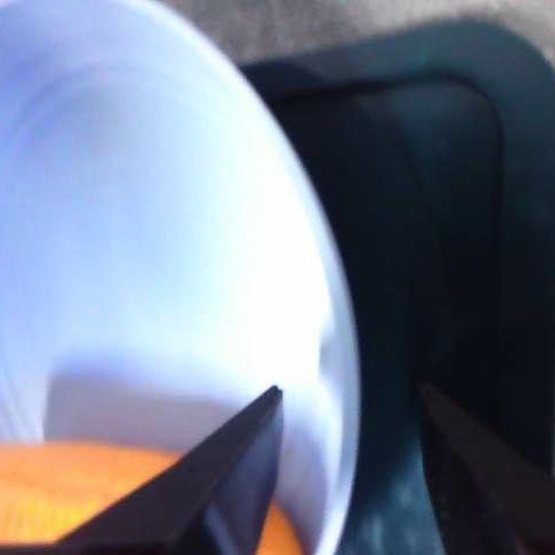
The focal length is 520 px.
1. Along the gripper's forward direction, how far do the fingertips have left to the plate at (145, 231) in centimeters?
Around 4.1 cm.
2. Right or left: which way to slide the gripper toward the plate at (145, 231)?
Left.
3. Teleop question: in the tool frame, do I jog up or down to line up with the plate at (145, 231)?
Up.
